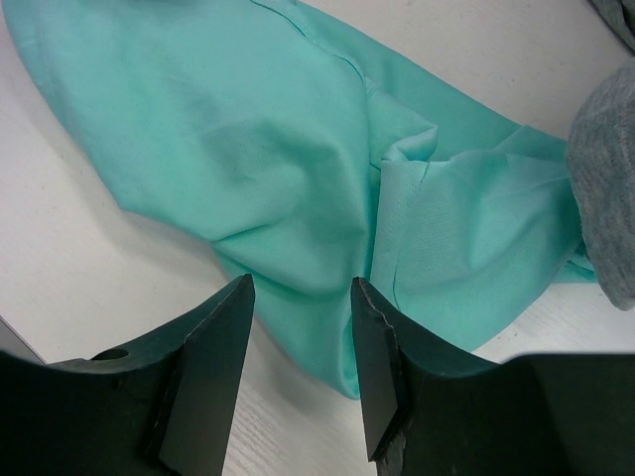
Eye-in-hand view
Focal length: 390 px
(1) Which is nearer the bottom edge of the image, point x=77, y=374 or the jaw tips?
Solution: point x=77, y=374
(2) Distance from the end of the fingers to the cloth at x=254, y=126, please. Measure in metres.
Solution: 0.096 m
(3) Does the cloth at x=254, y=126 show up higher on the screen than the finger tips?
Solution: yes
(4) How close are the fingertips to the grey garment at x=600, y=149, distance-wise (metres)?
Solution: 0.135 m
